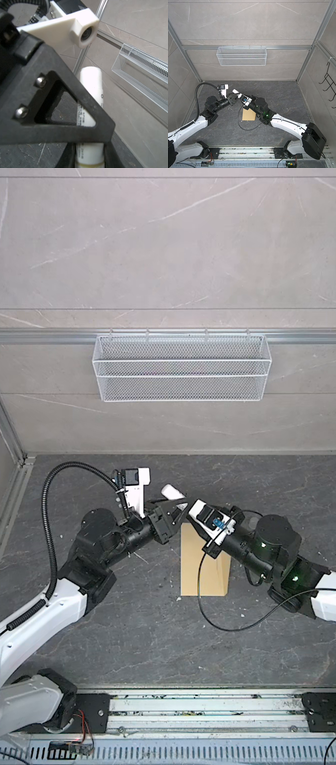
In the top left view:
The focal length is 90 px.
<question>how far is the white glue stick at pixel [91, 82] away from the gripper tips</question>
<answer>53 millimetres.</answer>
